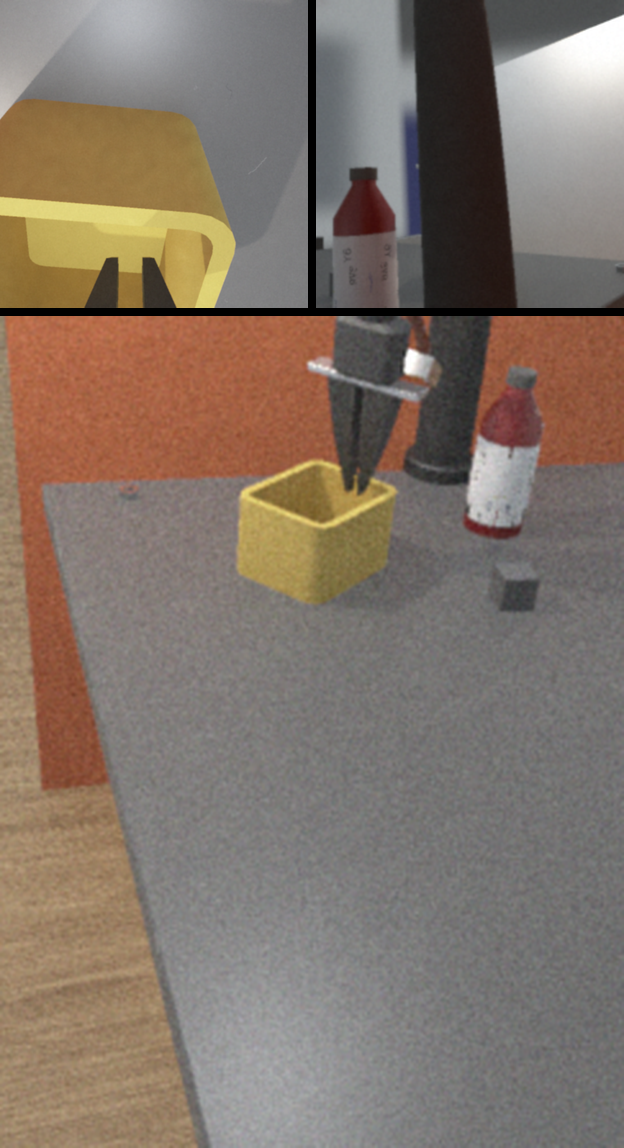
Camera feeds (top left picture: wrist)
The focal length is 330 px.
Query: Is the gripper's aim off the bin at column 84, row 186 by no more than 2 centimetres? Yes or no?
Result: No.
